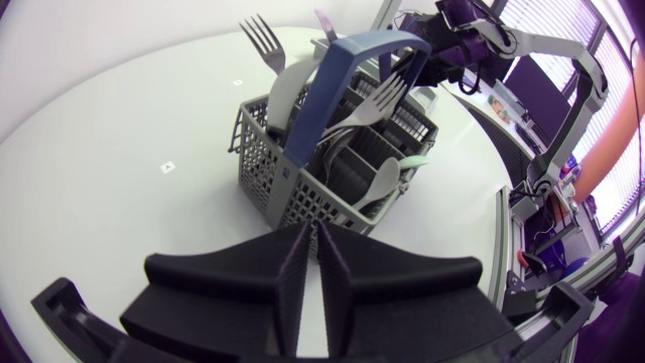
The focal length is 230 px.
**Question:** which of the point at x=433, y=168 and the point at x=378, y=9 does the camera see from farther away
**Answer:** the point at x=378, y=9

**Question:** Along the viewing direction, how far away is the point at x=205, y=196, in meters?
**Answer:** approximately 0.250 meters

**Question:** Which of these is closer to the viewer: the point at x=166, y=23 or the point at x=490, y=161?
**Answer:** the point at x=166, y=23

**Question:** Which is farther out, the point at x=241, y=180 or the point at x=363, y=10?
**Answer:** the point at x=363, y=10

